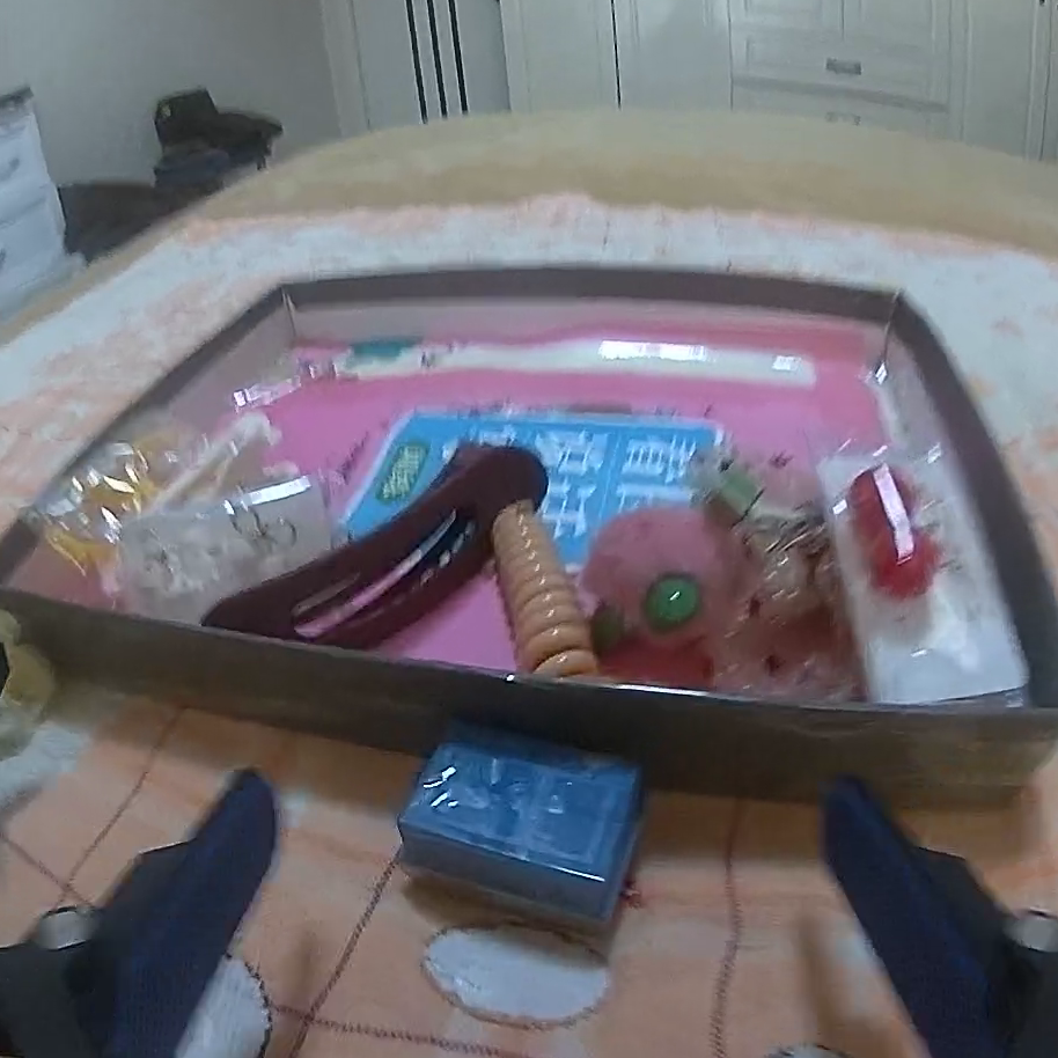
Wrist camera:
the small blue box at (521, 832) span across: 1.7 in.
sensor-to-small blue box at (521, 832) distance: 4.9 in.
